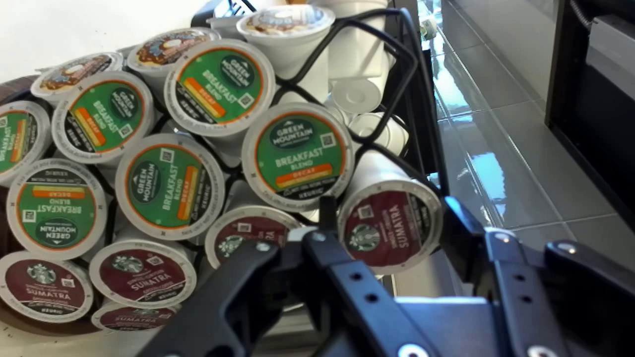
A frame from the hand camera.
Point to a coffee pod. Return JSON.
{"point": [387, 223]}

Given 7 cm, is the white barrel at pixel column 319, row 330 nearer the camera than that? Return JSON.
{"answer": null}

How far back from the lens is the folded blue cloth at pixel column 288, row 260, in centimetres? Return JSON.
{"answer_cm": null}

